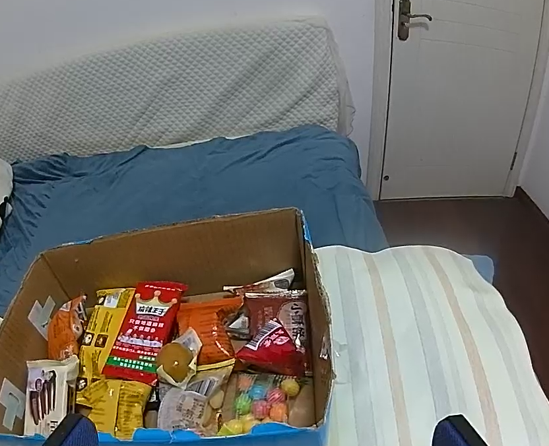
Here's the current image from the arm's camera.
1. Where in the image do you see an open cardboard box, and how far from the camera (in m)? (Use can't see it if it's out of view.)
16,315, 0.4m
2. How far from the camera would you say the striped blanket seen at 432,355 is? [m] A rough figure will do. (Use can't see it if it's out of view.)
The striped blanket seen at 432,355 has a depth from the camera of 0.4m.
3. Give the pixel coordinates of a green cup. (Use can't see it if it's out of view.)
can't see it
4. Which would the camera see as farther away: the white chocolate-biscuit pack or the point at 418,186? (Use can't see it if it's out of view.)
For the white chocolate-biscuit pack versus the point at 418,186, the deeper object is the point at 418,186.
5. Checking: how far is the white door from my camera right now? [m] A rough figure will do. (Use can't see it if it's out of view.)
Relative to the camera, the white door sits at a depth of 1.5m.
